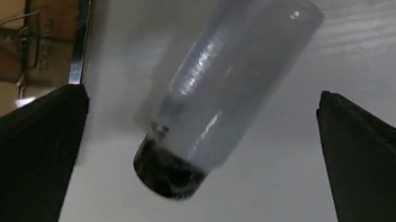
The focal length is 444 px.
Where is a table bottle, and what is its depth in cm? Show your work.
Pixel: (223, 81)
Opposite edges: (182, 62), (257, 113)
Size in the image = sqrt((257 - 182)^2 + (113 - 62)^2) = 91 px
Real size ≈ 3.3 cm
Distance = focal length * real size / size in the image = 444 * 3.3 / 91 = 16.1 cm
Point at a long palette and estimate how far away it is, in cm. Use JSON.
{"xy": [16, 12], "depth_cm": 16.1}
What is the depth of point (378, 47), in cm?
18.7
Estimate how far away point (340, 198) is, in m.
0.123
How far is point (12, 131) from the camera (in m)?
0.100
